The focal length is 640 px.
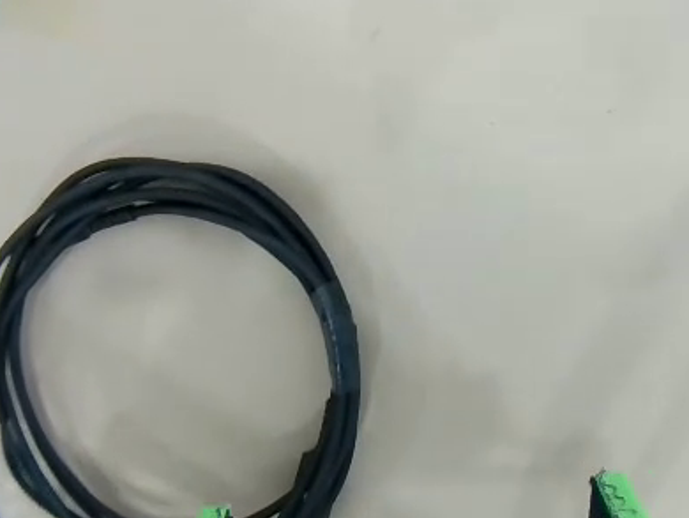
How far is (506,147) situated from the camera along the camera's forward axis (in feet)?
0.786

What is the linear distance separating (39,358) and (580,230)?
229 millimetres

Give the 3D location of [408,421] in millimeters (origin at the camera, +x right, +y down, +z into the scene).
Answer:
(25, 65, 250)

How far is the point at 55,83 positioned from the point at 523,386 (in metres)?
0.228

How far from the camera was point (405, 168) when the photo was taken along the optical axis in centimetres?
24.1

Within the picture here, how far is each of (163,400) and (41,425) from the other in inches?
2.37

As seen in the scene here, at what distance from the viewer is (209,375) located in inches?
9.78

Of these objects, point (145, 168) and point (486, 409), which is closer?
point (145, 168)

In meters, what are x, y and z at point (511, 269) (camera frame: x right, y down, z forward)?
(0.065, 0.004, 0.244)

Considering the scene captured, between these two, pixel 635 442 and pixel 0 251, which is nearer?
pixel 0 251

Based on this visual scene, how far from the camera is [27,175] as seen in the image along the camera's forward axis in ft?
0.789

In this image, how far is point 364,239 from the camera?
0.243 m

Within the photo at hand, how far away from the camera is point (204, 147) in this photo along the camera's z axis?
0.240 m

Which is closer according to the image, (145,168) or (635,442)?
(145,168)

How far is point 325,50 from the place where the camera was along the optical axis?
9.30 inches

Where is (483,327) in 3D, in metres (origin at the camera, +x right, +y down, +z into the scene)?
(0.054, 0.027, 0.246)

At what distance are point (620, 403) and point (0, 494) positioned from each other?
0.932 ft

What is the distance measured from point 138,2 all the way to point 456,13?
0.126 m

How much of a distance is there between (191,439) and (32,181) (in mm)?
124

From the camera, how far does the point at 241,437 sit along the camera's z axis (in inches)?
9.88

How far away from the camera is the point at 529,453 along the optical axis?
252mm
